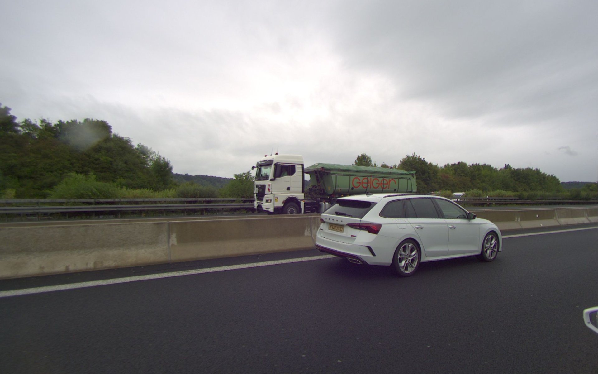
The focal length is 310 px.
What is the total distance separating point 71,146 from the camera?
128 feet

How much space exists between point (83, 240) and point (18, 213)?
1885 cm

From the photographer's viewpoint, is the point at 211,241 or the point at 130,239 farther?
the point at 211,241

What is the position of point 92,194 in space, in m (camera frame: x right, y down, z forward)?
(-12.81, 0.34, 18.84)

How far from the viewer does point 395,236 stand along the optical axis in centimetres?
536

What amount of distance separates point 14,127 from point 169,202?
3492cm

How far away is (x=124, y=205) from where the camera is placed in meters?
19.4

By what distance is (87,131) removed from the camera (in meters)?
41.8

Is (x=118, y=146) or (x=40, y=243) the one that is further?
(x=118, y=146)

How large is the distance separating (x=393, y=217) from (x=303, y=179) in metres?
12.5

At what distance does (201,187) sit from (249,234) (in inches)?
640

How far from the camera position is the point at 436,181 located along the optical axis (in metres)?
72.7

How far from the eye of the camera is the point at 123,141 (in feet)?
150

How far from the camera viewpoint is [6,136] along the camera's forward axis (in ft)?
120

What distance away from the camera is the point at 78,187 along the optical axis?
1858 centimetres

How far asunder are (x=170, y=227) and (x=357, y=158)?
67996 mm

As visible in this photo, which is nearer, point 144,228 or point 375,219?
point 375,219

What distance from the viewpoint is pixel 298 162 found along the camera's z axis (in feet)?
58.1

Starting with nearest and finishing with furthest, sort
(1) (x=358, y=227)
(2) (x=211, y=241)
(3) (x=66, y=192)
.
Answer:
(1) (x=358, y=227) → (2) (x=211, y=241) → (3) (x=66, y=192)

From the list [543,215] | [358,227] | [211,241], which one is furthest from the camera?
[543,215]

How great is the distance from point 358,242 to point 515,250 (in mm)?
5426

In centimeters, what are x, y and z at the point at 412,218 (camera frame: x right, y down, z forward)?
(205, 52, 565)

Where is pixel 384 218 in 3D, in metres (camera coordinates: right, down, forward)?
(1.45, 0.48, 5.35)
